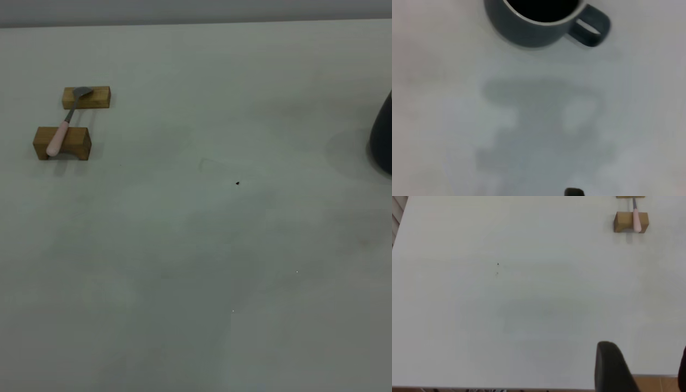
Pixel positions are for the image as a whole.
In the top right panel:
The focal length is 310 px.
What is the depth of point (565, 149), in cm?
36.1
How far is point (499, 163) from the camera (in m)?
0.35
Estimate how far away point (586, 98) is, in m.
0.36
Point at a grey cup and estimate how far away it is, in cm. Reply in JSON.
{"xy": [536, 25], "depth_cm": 25.6}
